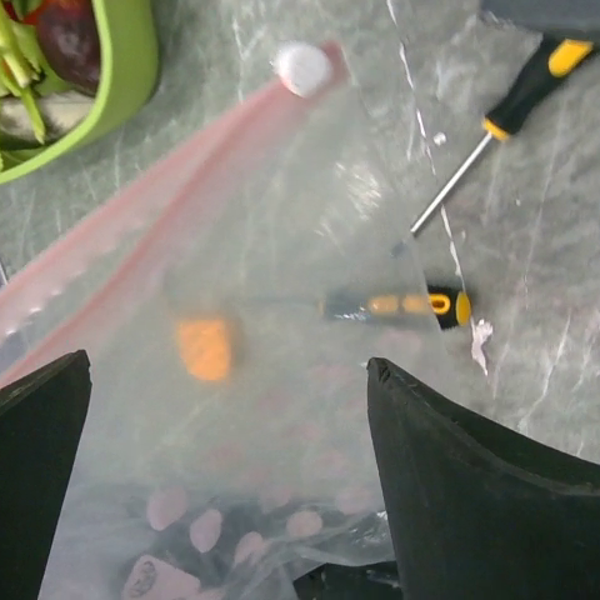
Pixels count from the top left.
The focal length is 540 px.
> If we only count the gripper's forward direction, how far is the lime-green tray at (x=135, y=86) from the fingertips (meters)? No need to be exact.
Something like 0.30 m.
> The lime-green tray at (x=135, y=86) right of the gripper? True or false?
False
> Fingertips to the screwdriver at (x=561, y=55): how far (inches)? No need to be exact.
About 10 in from the screwdriver at (x=561, y=55).
